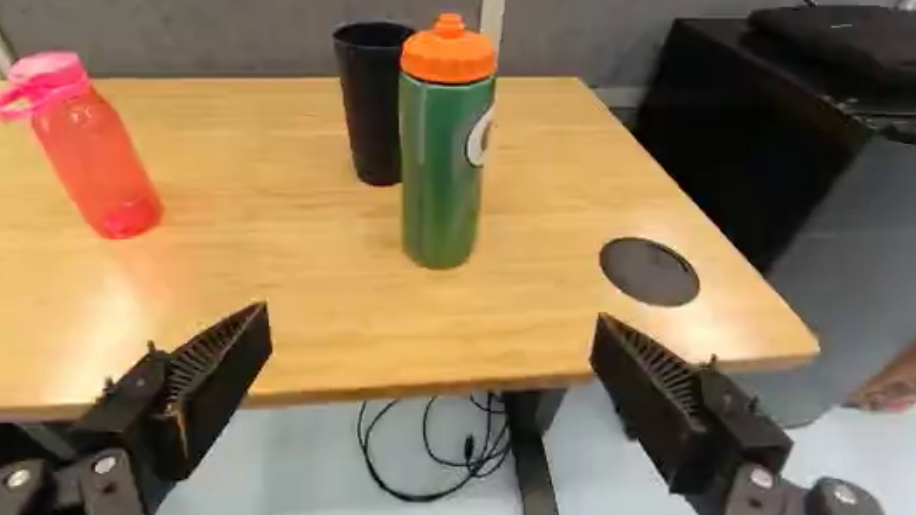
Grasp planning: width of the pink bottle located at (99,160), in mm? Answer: Looks like 71 millimeters.
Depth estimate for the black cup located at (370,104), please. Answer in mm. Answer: Looks like 425 millimeters.
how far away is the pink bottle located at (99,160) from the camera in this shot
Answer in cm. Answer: 36.1 centimeters from the camera.
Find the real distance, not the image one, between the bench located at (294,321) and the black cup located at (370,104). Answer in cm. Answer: Roughly 22.5 centimeters in a straight line.
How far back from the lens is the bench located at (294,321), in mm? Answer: Maybe 345 millimeters.
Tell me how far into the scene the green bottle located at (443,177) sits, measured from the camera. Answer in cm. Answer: The camera is 32.8 centimeters from the green bottle located at (443,177).
